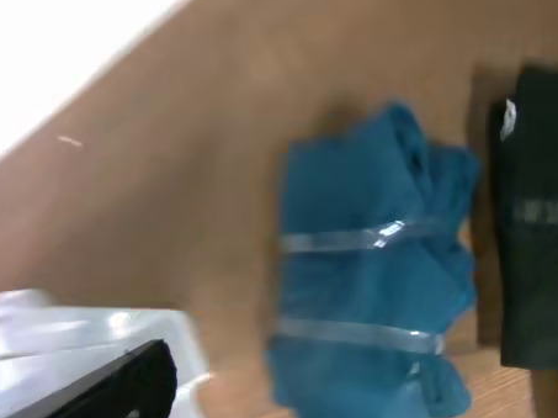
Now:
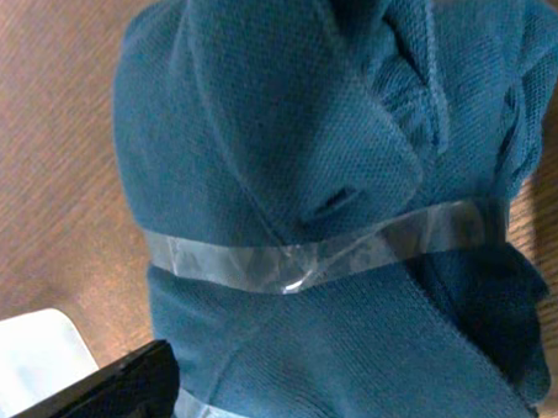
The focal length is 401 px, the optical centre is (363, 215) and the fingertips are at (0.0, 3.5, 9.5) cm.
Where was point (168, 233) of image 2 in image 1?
[309, 232]
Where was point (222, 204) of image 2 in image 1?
[342, 213]
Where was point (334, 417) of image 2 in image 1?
[379, 309]
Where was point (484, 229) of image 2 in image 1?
[449, 229]
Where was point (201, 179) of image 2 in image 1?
[334, 206]
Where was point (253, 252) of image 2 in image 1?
[356, 232]
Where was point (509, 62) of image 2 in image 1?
[451, 170]
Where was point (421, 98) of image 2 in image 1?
[422, 177]
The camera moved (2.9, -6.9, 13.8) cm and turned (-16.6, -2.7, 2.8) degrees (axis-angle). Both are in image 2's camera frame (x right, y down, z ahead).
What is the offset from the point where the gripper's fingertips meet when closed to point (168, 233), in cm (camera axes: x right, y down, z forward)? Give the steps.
Same point in image 1: (309, 232)
Lens distortion: small
Without the rotation = (309, 232) rotated by (16.6, 2.7, -2.8) degrees = (325, 116)
Shift in x = 325 - 168 = 157 px
Pixels from centre = 325 - 363 = -38 px
Depth = (focal length * move right - pixels from centre * move ahead) / shift = (401 * 2.9 - (-38) * 13.8) / 157 = (1162.9 - (-524.4)) / 157 = 1687.3 / 157 = 10.7 cm
Right of the camera = (x - centre x) * depth / focal length = (168 - 363) * 10.7 / 401 = -5.2 cm
Down from the camera = (y - centre y) * depth / focal length = (233 - 215) * 10.7 / 401 = 0.5 cm
Offset = (right, down, depth) - fingertips = (-5.2, 0.5, 10.7) - (0.0, 3.5, 9.5) = (-5.2, -3.0, 1.2) cm
If I closed now, would that point be between the fingertips? no
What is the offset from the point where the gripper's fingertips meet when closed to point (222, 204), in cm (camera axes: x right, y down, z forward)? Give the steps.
Same point in image 1: (342, 213)
Lens distortion: small
Without the rotation = (342, 213) rotated by (16.6, 2.7, -2.8) degrees = (358, 94)
Shift in x = 358 - 222 = 136 px
Pixels from centre = 358 - 363 = -5 px
Depth = (focal length * move right - pixels from centre * move ahead) / shift = (401 * 2.9 - (-5) * 13.8) / 136 = (1162.9 - (-69)) / 136 = 1231.9 / 136 = 9.1 cm
Right of the camera = (x - centre x) * depth / focal length = (222 - 363) * 9.1 / 401 = -3.2 cm
Down from the camera = (y - centre y) * depth / focal length = (204 - 215) * 9.1 / 401 = -0.2 cm
Offset = (right, down, depth) - fingertips = (-3.2, -0.2, 9.1) - (0.0, 3.5, 9.5) = (-3.2, -3.7, -0.4) cm
If I closed now, would that point be between the fingertips? no
